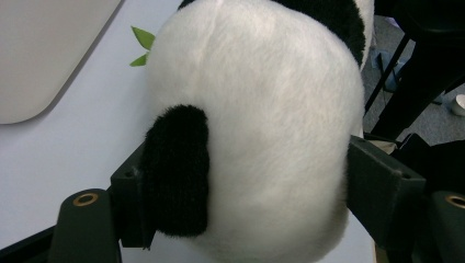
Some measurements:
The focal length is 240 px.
Suppose a haze effect is added that grows stronger toward the bottom of the picture; which of the black ear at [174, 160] or the panda looks hazier?
The black ear

If you packed items into a bag while scanning the picture left to right, would the panda go in after the black ear?
Yes

Subtracting the camera distance of the green leaf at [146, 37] from that of the black ear, is the result negative or positive?
Negative

If the black ear were moved to exactly where the green leaf is, would it look bigger in the photo?
No

In a Ken Burns effect going from the panda to the green leaf, does the view drift left or right?
Left

